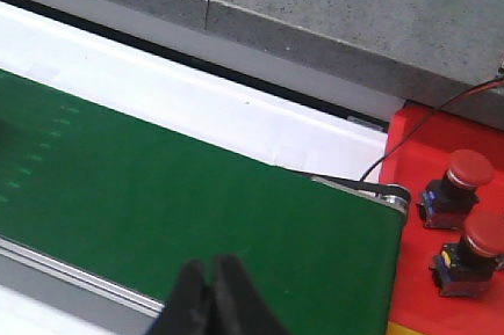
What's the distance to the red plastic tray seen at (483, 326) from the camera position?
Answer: 465 millimeters
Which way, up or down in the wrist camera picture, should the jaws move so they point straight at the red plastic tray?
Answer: Down
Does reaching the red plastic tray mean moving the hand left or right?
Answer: Right
